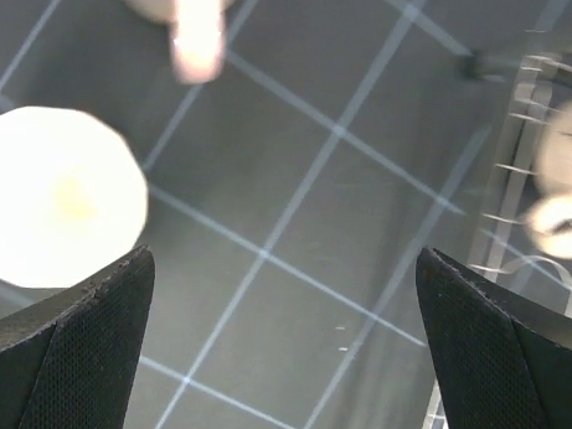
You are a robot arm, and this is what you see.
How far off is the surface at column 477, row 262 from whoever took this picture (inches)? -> 15.4 in from the camera.
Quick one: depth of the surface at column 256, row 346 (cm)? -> Approximately 37.1 cm.
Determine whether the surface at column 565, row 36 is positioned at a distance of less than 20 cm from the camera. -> nope
